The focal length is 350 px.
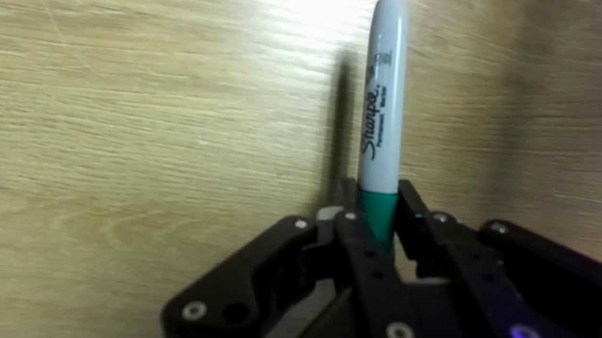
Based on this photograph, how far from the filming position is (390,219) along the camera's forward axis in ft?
0.502

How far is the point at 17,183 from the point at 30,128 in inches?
1.27

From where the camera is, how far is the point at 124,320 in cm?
21.8

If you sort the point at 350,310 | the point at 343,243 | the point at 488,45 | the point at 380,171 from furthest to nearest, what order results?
the point at 488,45 > the point at 380,171 > the point at 343,243 > the point at 350,310

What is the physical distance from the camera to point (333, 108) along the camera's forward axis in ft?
0.686

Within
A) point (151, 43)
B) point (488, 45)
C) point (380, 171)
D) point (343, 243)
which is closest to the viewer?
point (343, 243)

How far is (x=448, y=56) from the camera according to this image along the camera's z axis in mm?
211

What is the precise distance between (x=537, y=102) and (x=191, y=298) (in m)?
0.236

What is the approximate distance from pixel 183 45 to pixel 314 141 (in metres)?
0.092

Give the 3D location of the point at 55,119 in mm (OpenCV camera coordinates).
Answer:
(-136, -27, 195)

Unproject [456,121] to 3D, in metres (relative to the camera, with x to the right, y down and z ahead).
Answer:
(0.098, -0.030, 0.218)

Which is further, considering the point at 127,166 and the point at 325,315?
the point at 127,166

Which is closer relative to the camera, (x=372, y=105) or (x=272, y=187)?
(x=372, y=105)

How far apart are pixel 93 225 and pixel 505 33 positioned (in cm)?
27.3

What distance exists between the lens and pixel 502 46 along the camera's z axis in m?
0.214

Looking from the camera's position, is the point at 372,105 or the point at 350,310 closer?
the point at 350,310

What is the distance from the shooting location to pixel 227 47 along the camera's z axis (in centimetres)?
19.7

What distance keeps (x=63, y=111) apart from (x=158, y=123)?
5.0cm

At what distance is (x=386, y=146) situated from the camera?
0.495 feet

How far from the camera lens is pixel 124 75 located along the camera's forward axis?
194 mm

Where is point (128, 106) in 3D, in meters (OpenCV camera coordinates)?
(-0.097, -0.035, 0.197)

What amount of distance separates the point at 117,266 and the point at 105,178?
0.054m

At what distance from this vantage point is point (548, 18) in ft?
0.704
